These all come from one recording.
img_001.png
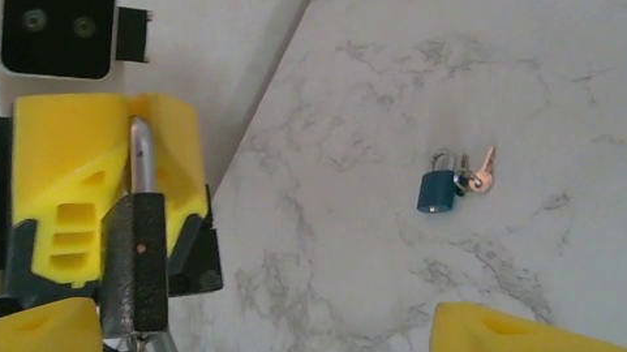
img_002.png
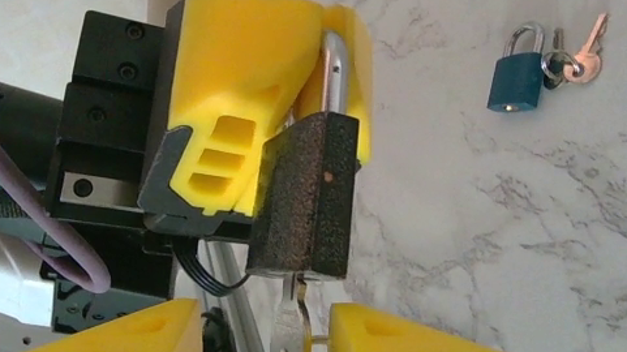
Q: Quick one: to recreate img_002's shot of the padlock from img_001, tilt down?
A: Yes
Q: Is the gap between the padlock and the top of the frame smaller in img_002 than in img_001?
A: Yes
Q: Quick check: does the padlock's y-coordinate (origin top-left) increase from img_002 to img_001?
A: Yes
